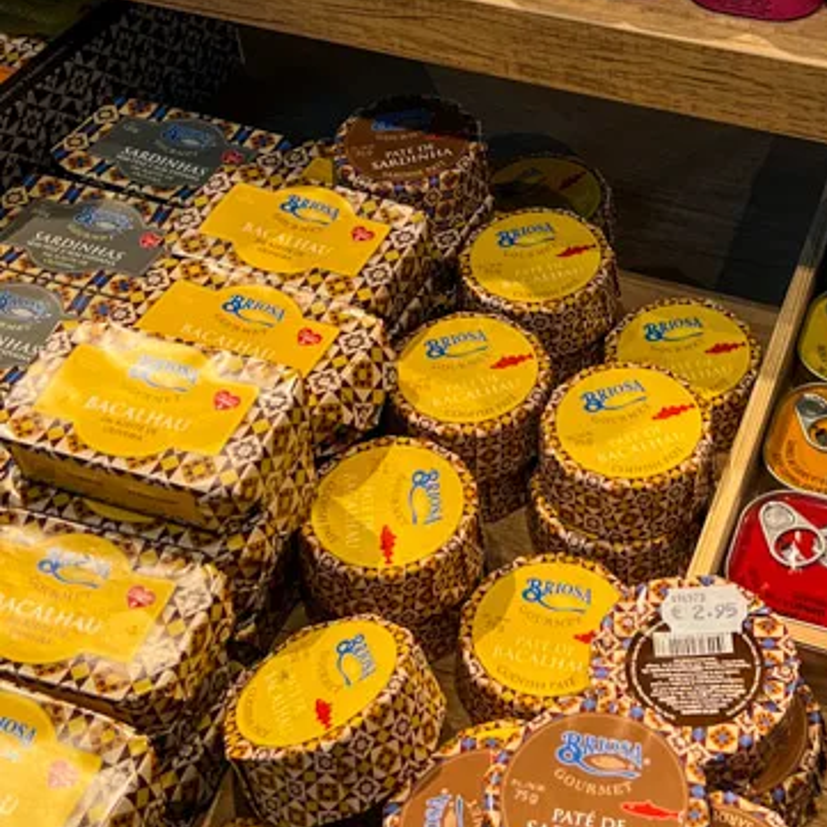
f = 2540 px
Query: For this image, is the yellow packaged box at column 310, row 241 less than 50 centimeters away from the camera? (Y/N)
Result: N
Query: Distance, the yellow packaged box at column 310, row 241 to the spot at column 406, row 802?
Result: ~23.9 centimeters
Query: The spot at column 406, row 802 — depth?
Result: ~85.0 centimeters
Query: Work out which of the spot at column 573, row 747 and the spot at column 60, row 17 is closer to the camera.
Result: The spot at column 573, row 747
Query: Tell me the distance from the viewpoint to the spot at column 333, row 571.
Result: ~90.8 centimeters
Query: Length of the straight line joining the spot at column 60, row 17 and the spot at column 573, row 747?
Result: ~47.7 centimeters
